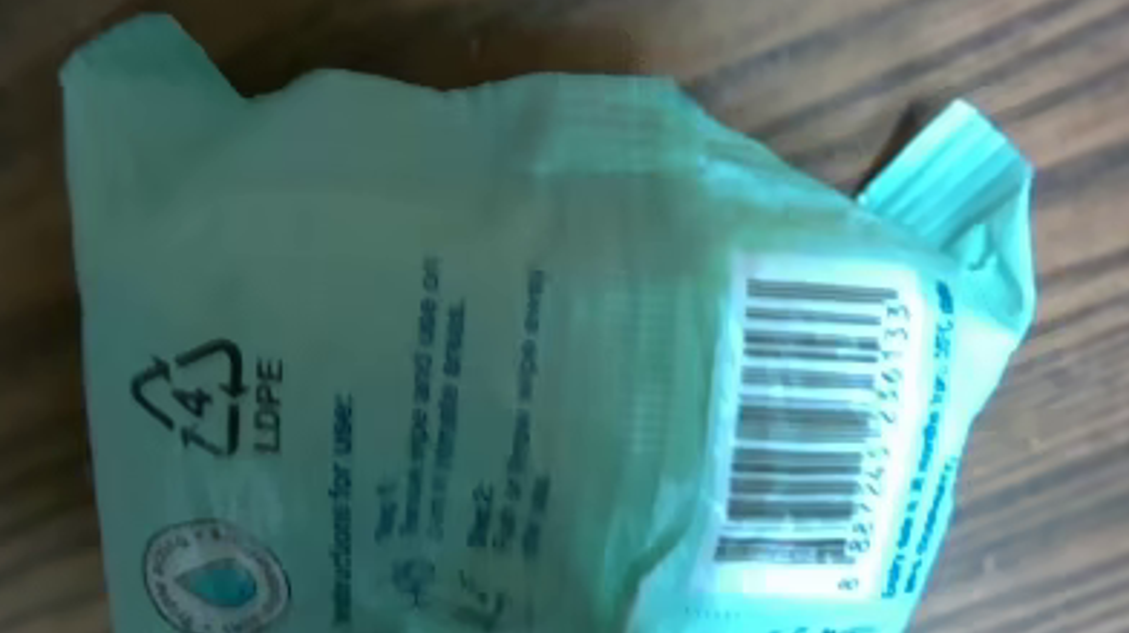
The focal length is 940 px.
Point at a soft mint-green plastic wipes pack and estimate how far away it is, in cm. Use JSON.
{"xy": [542, 381], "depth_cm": 7.4}
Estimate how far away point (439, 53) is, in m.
0.083
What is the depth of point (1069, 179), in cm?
9.2
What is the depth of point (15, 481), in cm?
9.7
